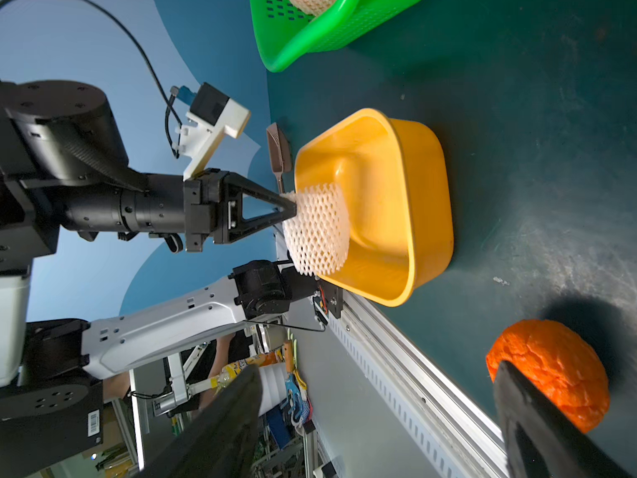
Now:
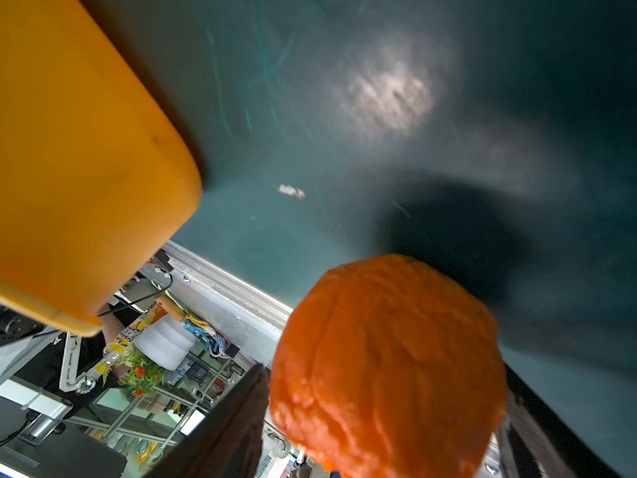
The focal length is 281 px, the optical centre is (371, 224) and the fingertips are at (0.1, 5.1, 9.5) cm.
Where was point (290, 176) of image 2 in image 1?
[502, 274]
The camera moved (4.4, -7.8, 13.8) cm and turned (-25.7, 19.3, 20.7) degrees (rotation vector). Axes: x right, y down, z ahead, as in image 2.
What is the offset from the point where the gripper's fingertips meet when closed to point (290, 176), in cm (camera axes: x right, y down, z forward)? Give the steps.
Match in image 1: (502, 274)
Lens distortion: small
Without the rotation = (502, 274) rotated by (25.7, -19.3, -20.7) degrees = (389, 117)
Shift in x = 389 - 290 = 99 px
Pixels from centre = 389 - 371 = 18 px
Depth = (focal length × move right - pixels from centre × move ahead) / shift = (281 × 4.4 - 18 × 13.8) / 99 = (1236.4 - 248.4) / 99 = 988 / 99 = 10.0 cm
Right of the camera = (x - centre x) × depth / focal length = (290 - 371) × 10.0 / 281 = -2.9 cm
Down from the camera = (y - centre y) × depth / focal length = (176 - 224) × 10.0 / 281 = -1.7 cm
Offset = (right, down, depth) - fingertips = (-2.9, -1.7, 10.0) - (0.1, 5.1, 9.5) = (-3.0, -6.8, 0.5) cm
If I closed now, would that point be between the fingertips? no
